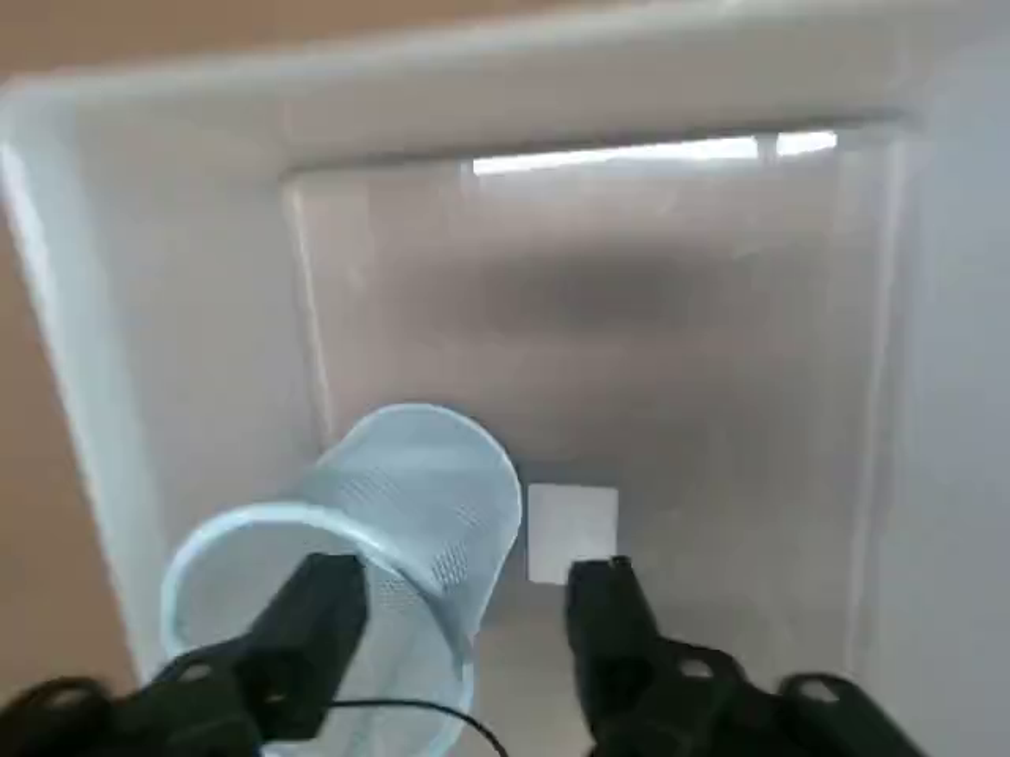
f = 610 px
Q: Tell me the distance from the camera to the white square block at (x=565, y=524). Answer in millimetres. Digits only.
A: 247
